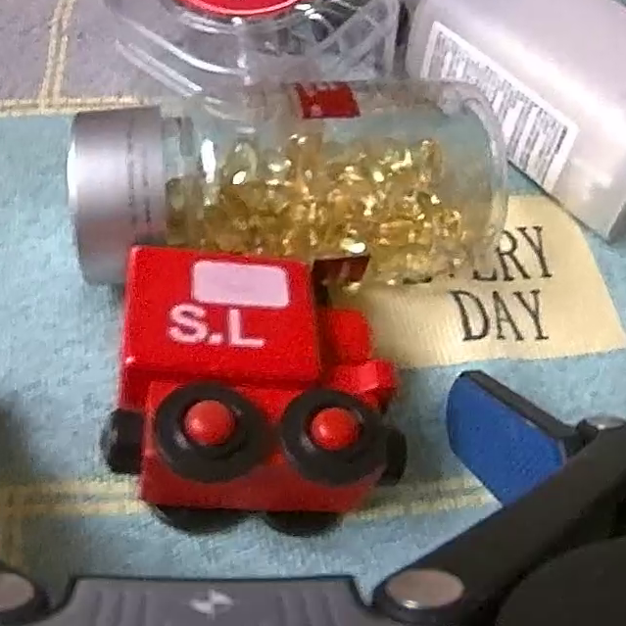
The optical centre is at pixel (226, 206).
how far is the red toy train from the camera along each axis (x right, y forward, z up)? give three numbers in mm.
(8, 124, -33)
